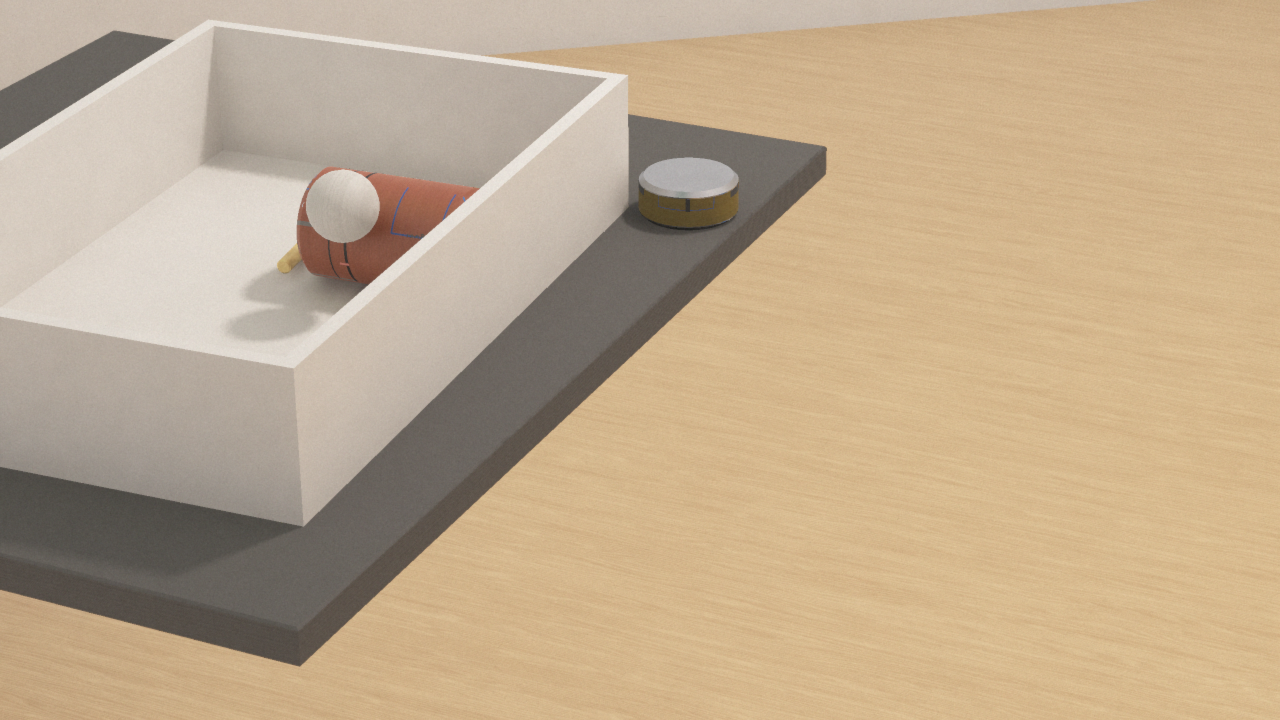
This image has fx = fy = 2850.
<question>Between point (988, 379) and point (41, 668), how far is it? I need it in feet. Leave out the unit.</question>
<answer>5</answer>
<question>Given point (41, 668) and the can at pixel (688, 193), return the one closer to the camera.</question>
<answer>can at pixel (688, 193)</answer>
<question>Between the ball at pixel (342, 206) and point (1034, 344), which is further from where the shot was taken?</question>
<answer>point (1034, 344)</answer>
<question>Check which of point (201, 327) and point (988, 379) is farther from the camera.</question>
<answer>point (988, 379)</answer>
<question>What's the length of the vector from the can at pixel (688, 193) to the ball at pixel (342, 206)? I need it in feet. Leave out the unit.</question>
<answer>1</answer>
<question>What distance separates point (115, 286) from the camera? I need it in feet. Leave out the unit.</question>
<answer>8</answer>
<question>Say the depth of point (228, 430). I need it in feet. Leave out the unit.</question>
<answer>6</answer>
